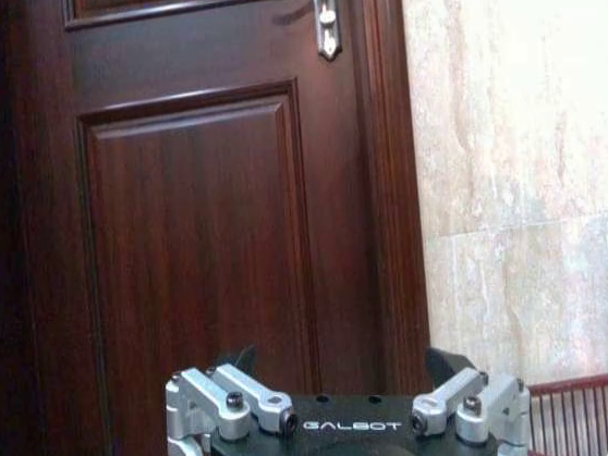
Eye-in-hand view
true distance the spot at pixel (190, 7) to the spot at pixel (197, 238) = 34.3 centimeters
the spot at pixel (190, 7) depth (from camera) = 71.9 centimeters
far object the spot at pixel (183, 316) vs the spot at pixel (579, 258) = the spot at pixel (183, 316)
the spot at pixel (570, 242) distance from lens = 55.9 centimeters
